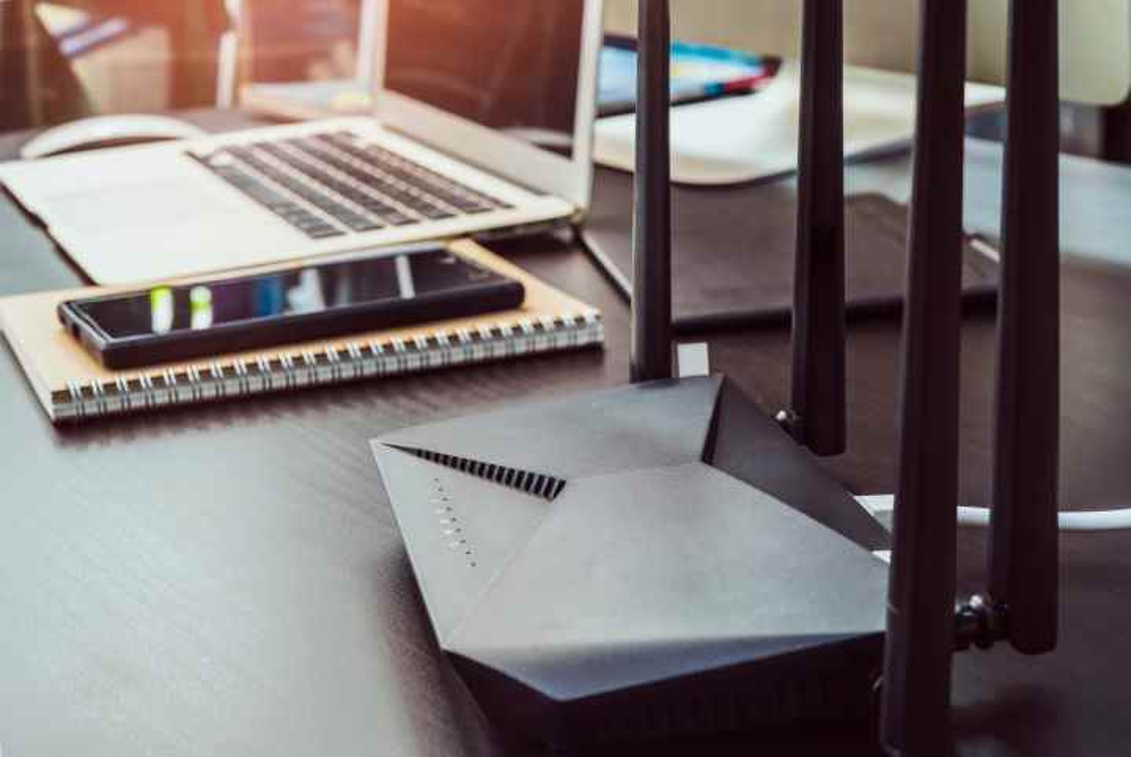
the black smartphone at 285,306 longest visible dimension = 15.3 cm
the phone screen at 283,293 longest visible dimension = 14.1 cm
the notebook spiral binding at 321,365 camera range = 78.1 cm
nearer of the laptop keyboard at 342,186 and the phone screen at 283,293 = the phone screen
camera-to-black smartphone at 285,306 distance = 80.2 cm
